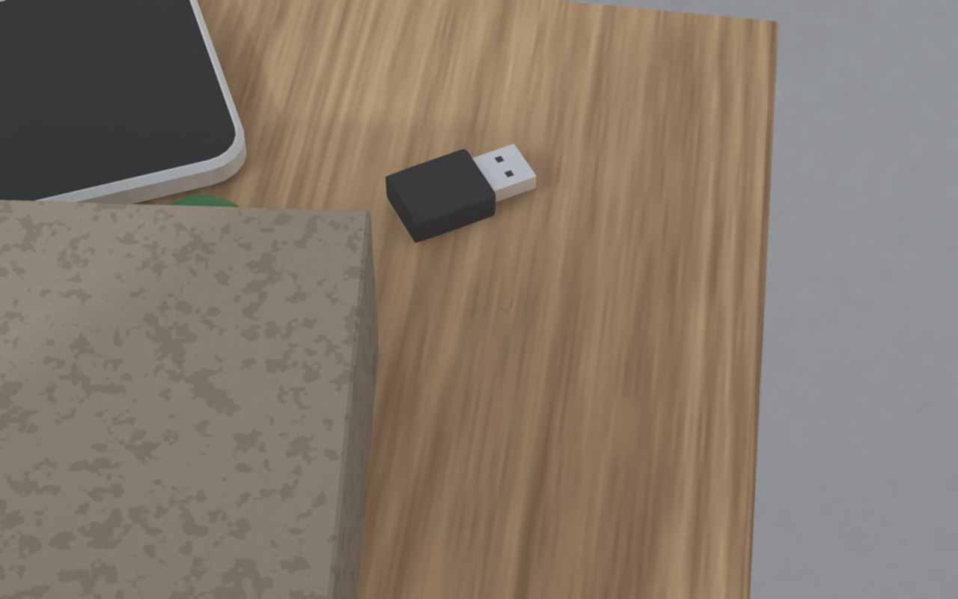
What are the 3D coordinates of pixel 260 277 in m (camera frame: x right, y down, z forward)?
(-0.043, -0.004, 0.358)

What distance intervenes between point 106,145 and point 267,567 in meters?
0.155

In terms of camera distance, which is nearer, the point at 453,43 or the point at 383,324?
the point at 383,324

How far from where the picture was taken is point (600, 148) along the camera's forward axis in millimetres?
447

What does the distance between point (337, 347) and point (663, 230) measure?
112mm

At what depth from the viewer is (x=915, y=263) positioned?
4.748 feet

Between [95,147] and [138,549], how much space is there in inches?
5.73

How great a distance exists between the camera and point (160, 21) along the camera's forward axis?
464 millimetres

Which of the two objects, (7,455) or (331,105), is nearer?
(7,455)

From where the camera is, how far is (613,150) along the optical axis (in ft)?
1.466

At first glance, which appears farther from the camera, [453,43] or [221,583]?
[453,43]

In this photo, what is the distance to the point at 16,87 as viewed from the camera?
1.470ft

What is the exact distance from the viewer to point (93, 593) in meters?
0.313

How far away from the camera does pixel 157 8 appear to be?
0.467 meters

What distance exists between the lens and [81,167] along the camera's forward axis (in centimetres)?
43.1

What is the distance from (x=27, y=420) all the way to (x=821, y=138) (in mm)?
1266

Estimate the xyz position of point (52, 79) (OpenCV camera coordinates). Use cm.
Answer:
(-10.6, -5.4, 45.0)
